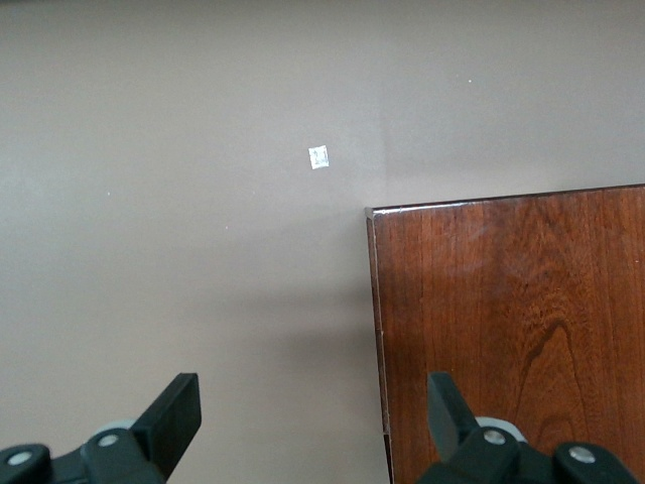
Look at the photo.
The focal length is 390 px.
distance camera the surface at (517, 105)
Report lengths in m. Approximately 0.524m.
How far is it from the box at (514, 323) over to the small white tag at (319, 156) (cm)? Approximately 32.9cm.
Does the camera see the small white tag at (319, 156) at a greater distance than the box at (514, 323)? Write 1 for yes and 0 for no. 1
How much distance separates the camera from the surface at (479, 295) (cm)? Approximately 34.3cm.
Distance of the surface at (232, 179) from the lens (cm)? Approximately 55.5cm.
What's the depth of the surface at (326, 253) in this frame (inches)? Approximately 21.9in.
